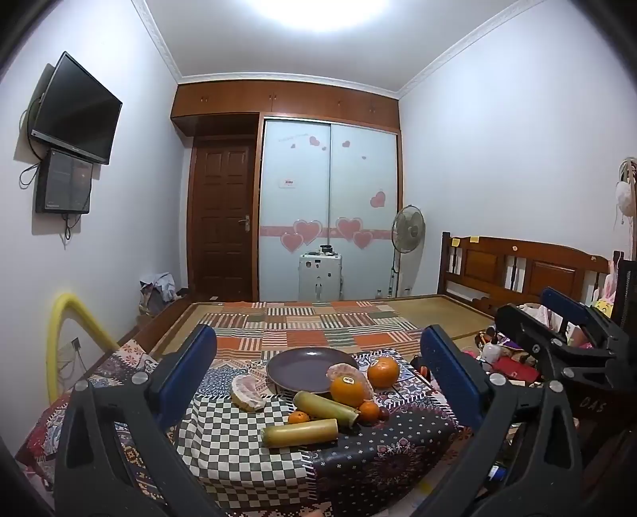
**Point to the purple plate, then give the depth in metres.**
(302, 368), 0.50 m

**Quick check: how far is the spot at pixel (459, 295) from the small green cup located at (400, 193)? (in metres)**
No small green cup in this image

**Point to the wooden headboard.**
(525, 270)

